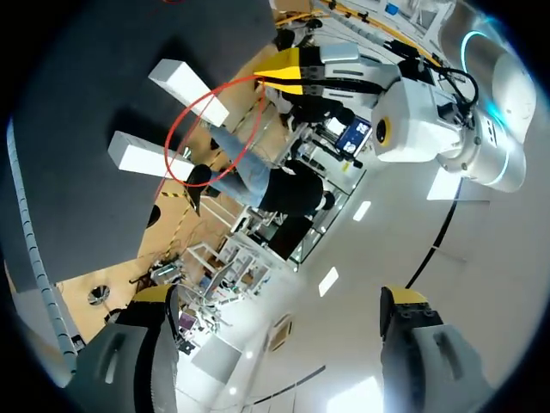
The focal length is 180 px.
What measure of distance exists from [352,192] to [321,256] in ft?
7.855

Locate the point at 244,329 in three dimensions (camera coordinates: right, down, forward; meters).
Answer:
(-1.115, 3.739, 4.725)

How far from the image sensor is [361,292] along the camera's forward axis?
222.3 centimetres

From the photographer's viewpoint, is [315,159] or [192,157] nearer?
[192,157]

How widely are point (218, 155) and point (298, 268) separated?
14.928ft

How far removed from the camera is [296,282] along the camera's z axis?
485.6cm

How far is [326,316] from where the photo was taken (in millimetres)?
2620

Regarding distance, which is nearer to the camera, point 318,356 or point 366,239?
point 318,356

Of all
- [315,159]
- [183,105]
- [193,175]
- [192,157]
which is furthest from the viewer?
[315,159]

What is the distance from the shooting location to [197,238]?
3101 mm

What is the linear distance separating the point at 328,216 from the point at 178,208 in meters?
5.127

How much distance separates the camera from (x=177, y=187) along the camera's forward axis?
1802mm

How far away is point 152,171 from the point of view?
0.389m

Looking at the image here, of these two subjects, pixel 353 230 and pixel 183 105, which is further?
pixel 353 230

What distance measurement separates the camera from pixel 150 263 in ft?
6.682

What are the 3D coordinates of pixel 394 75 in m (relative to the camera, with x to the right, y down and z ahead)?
(0.091, -0.107, 0.091)

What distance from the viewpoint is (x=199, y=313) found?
8.216 ft

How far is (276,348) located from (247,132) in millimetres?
4255

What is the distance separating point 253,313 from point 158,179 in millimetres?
5277

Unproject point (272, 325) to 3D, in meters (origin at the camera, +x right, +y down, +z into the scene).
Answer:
(-0.205, 3.281, 4.433)

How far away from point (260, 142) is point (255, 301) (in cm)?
421.8

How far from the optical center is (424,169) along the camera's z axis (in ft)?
7.811

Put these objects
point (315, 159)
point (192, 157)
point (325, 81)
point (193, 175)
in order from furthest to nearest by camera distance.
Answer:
point (315, 159), point (192, 157), point (193, 175), point (325, 81)
